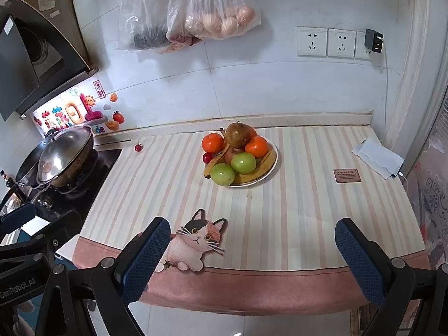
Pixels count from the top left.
The true width of the brownish pear located at (238, 133) is 0.065 metres.
In this image, the depth of the small brown card located at (346, 175) is roughly 0.531 metres.
The Euclidean distance from the white plate located at (275, 163) to the brownish pear located at (238, 133) measures 0.128 metres.
